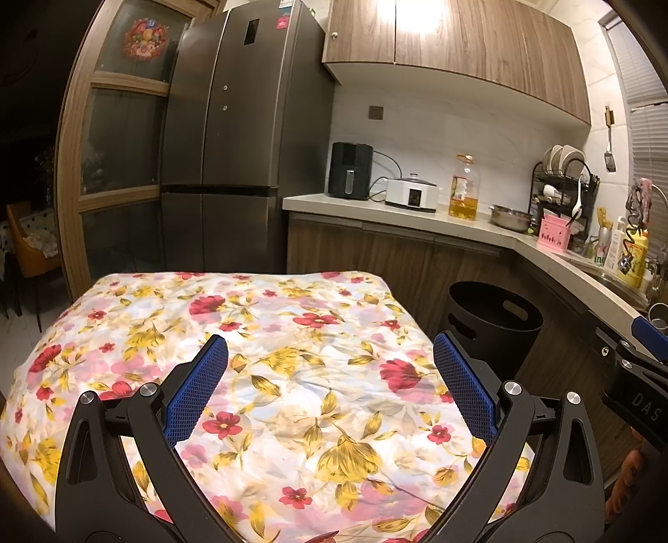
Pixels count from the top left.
* **the dark fridge at 234,166 to the floral cloth at 259,334 depth separation (cm):** 53.7
* **the surface at 494,370 z distance from camera (cm):** 36.3
* **further back: the surface at 519,142 or the surface at 244,419:** surface at 519,142
* **measured distance the floral cloth at 259,334 to the dark fridge at 234,166 (cm):** 79.1
* **the surface at 504,363 distance to camera (cm):** 35.4
* **the surface at 150,166 range from camera (cm):** 107.4
* **distance from camera to the surface at 484,242 (cm):** 85.4
* **depth reading for the surface at 394,230 (cm):** 96.8
